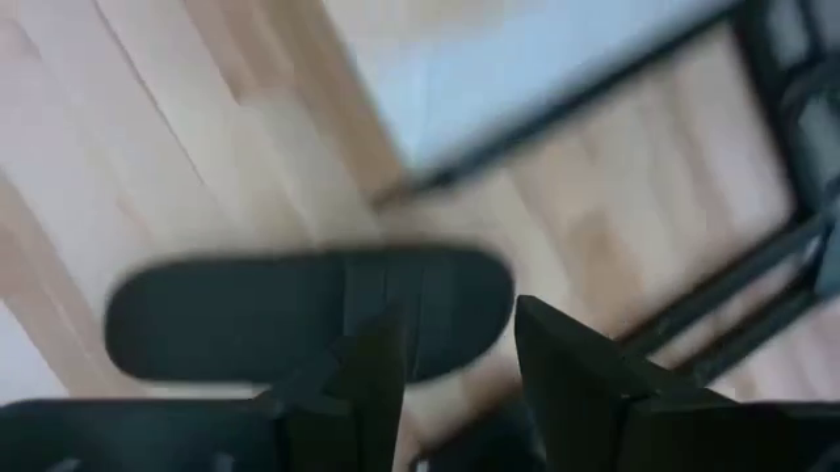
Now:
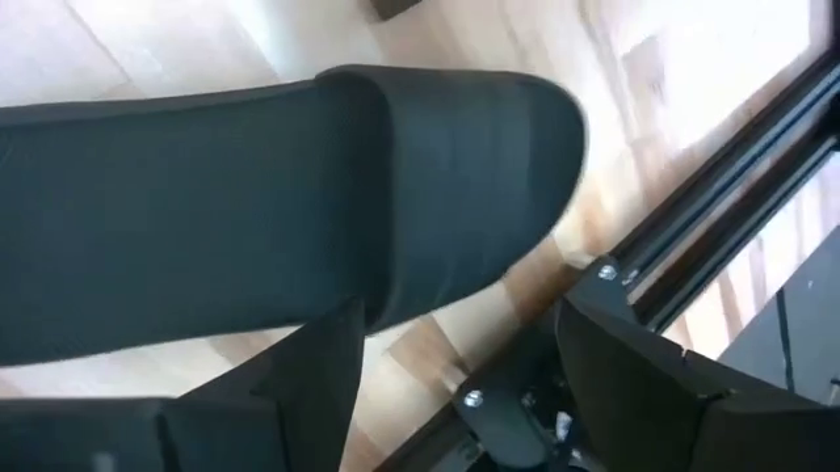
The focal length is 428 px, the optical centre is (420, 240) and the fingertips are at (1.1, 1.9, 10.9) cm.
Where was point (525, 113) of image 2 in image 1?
[452, 271]
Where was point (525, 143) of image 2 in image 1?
[453, 286]
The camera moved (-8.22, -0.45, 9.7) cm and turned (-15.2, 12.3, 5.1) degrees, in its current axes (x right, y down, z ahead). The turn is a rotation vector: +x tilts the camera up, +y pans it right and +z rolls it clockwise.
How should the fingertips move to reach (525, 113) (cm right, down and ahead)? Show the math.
Same point in image 1: (452, 271)
Lens distortion: small
Corrected for the turn = (452, 271) rotated by (15.2, -12.3, -5.1) degrees = (357, 157)
Shift in x = 357 - 525 = -168 px
Pixels from centre = 357 - 420 = -63 px
Depth = (focal length · move right - pixels from centre · move ahead) / shift = (428 · (-8.22) - (-63) · 9.7) / (-168) = (-3518.16 - (-611.1)) / (-168) = -2907.06 / (-168) = 17.3 cm
Right of the camera = (x - centre x) · depth / focal length = (525 - 420) · 17.3 / 428 = 4.2 cm
Down from the camera = (y - centre y) · depth / focal length = (113 - 240) · 17.3 / 428 = -5.1 cm
Offset = (right, down, depth) - fingertips = (4.2, -5.1, 17.3) - (1.1, 1.9, 10.9) = (3.1, -7.0, 6.4) cm
Between the fingers? no
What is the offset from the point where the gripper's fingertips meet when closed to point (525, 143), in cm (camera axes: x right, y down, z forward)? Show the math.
Same point in image 1: (453, 286)
Lens distortion: small
Corrected for the turn = (453, 286) rotated by (15.2, -12.3, -5.1) degrees = (359, 172)
Shift in x = 359 - 525 = -166 px
Pixels from centre = 359 - 420 = -61 px
Depth = (focal length · move right - pixels from centre · move ahead) / shift = (428 · (-8.22) - (-61) · 9.7) / (-166) = (-3518.16 - (-591.7)) / (-166) = -2926.46 / (-166) = 17.6 cm
Right of the camera = (x - centre x) · depth / focal length = (525 - 420) · 17.6 / 428 = 4.3 cm
Down from the camera = (y - centre y) · depth / focal length = (143 - 240) · 17.6 / 428 = -4.0 cm
Offset = (right, down, depth) - fingertips = (4.3, -4.0, 17.6) - (1.1, 1.9, 10.9) = (3.2, -5.9, 6.7) cm
Between the fingers? no
